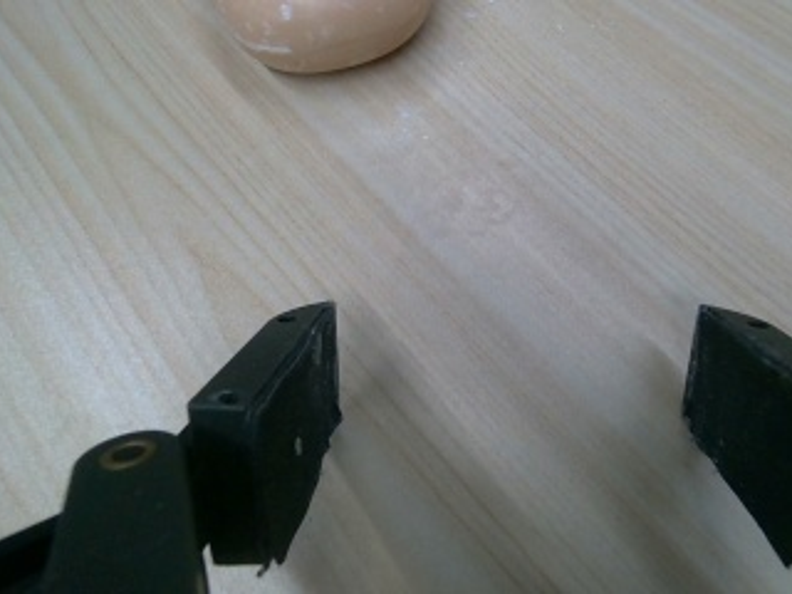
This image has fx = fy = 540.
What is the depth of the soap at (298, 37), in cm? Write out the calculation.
Real size ≈ 4.0 cm
Edges: (236, 37), (412, 37)
Size in the image = 412 − 236 = 176 px
Distance from the camera = focal length × real size / size in the image = 540 × 4.0 / 176 = 12.3 cm
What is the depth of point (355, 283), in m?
0.117
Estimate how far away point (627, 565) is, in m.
0.098
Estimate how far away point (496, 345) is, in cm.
11.2
